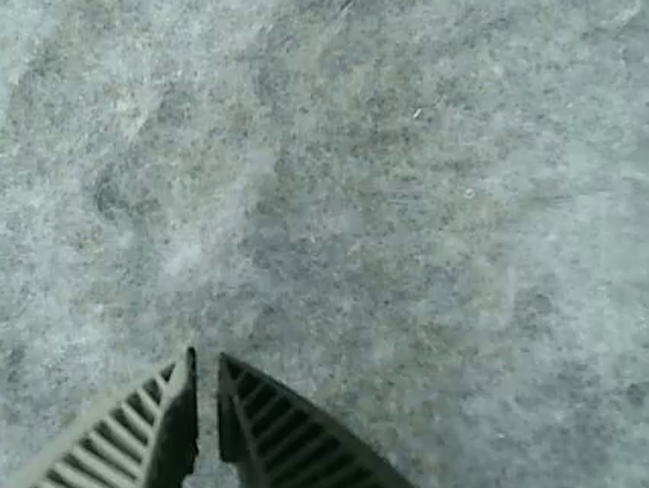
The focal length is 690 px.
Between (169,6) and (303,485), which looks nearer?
(303,485)

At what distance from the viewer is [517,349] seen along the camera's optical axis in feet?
0.472

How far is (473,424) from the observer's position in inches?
5.47

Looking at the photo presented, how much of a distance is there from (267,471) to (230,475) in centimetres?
3.8

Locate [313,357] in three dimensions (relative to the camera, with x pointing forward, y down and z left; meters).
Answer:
(0.141, 0.023, 0.002)

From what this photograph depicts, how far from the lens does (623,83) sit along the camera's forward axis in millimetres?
163

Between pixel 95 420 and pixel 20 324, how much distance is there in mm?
44

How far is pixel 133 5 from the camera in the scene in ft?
0.531

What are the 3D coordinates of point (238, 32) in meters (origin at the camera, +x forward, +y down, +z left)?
(0.162, -0.048, 0.020)

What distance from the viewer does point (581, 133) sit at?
0.159 meters

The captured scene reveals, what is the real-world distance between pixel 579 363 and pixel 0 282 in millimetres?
122

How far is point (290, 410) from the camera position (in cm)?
11.0

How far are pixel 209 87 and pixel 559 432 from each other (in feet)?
0.343

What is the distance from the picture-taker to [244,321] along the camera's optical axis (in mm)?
142

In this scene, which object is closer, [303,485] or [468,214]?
[303,485]

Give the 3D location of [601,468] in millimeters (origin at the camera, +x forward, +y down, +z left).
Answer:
(138, 44, -54)

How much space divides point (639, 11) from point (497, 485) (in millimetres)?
112

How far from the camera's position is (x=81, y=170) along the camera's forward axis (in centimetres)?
14.9

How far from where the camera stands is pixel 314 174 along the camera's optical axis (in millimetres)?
152

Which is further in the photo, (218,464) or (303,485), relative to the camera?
(218,464)

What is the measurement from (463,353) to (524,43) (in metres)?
0.073
